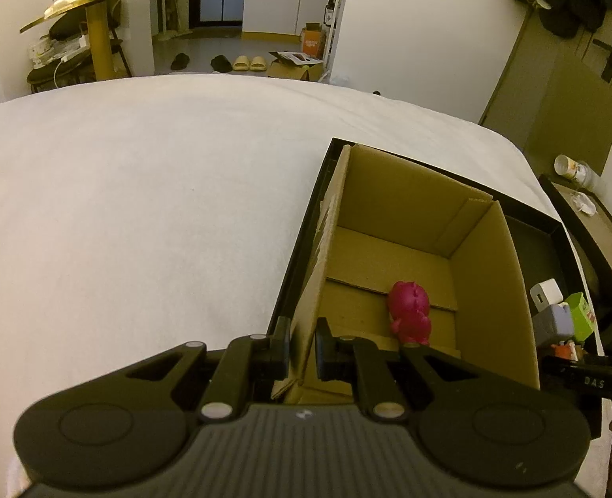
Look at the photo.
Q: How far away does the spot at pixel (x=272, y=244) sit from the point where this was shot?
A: 11.3 inches.
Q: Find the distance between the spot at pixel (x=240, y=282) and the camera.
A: 10.1 inches.
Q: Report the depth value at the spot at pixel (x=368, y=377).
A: 2.8 inches.
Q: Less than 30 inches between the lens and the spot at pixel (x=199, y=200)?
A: Yes.
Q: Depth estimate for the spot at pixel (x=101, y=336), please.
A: 7.9 inches.
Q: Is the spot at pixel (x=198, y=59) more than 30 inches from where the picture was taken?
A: Yes.
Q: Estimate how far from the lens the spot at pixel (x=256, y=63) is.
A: 62.9 inches.
